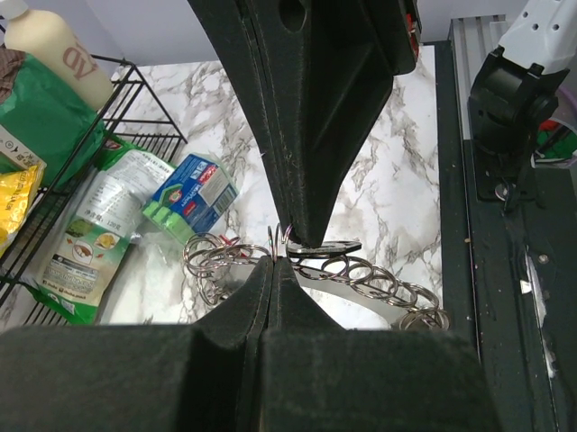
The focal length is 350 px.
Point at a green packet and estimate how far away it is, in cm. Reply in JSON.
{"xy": [75, 276], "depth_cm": 45.1}
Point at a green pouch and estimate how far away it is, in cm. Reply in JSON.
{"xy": [45, 119], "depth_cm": 39.7}
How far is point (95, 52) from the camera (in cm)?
78.2
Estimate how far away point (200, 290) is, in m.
0.491
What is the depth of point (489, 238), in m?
0.448
